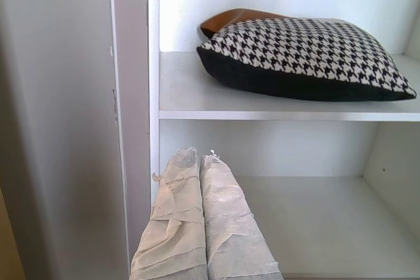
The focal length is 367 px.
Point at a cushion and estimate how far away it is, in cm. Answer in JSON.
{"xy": [305, 55], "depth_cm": 70.7}
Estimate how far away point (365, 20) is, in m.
1.046
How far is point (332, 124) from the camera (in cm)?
118.8
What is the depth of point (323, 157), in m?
1.258
